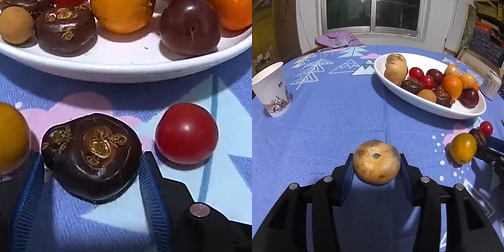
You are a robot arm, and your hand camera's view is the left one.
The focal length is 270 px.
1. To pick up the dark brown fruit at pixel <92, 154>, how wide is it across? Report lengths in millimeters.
about 42 millimetres
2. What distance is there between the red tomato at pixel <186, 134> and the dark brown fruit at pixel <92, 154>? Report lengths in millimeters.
about 44 millimetres
